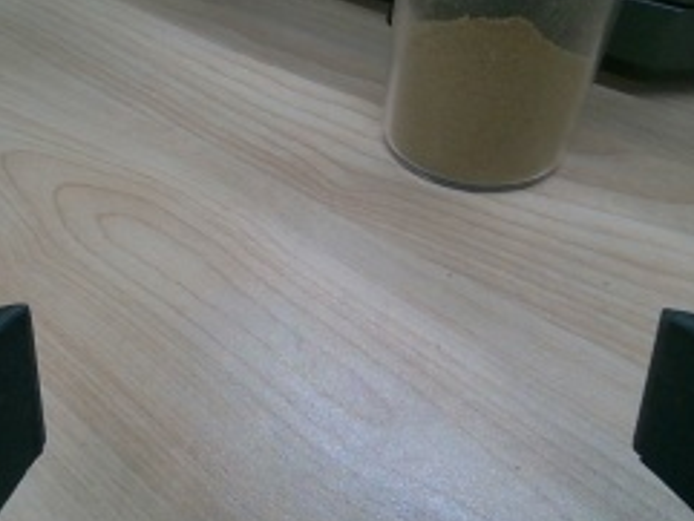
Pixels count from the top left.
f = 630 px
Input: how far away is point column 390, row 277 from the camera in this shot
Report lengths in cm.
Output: 14.2
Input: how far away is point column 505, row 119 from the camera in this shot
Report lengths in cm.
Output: 15.2
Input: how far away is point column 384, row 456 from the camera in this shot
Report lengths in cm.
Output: 11.1
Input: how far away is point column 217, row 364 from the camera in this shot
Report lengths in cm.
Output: 12.3
